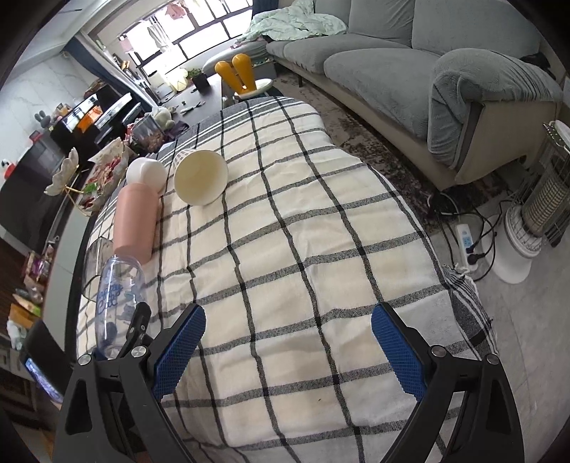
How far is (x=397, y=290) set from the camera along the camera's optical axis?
160 mm

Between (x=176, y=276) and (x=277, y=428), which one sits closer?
(x=277, y=428)

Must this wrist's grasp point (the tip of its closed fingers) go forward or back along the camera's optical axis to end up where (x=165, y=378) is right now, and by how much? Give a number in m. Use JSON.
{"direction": "back", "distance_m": 0.066}

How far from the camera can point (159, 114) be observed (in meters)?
0.734

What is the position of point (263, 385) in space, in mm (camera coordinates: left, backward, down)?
(20, -154, 116)

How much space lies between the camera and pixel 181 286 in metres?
0.225

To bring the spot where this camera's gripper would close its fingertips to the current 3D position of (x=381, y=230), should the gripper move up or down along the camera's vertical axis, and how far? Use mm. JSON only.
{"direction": "up", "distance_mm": 50}

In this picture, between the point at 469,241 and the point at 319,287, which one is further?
the point at 469,241

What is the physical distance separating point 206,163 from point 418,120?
0.535m

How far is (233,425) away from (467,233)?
0.806 metres

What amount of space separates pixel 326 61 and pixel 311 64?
13.2 centimetres

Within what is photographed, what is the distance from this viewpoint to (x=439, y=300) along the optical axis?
0.143 metres

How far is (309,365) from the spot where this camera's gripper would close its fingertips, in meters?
0.065

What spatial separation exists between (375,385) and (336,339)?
50 mm

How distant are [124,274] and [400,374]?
27.4 centimetres

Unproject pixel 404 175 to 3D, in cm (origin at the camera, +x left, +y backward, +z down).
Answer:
(-47.1, -76.7, -28.1)

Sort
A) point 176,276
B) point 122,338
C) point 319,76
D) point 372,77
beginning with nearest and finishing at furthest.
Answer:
point 122,338 < point 176,276 < point 372,77 < point 319,76

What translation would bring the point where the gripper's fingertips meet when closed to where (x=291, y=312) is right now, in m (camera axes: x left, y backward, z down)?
(-0.002, -0.049, 0.020)

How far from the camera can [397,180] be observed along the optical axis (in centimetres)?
76.9

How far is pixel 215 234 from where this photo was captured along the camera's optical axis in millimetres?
247

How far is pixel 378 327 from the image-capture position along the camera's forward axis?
10.2cm

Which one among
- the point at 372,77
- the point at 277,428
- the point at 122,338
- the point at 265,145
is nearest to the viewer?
the point at 277,428

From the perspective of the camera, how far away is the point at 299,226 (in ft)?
0.706

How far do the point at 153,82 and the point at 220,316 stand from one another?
492.5 centimetres

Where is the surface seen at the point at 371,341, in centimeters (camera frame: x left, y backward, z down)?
(-6.4, -14.8, 7.4)

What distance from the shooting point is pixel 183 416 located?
152 millimetres

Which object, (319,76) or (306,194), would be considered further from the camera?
(319,76)
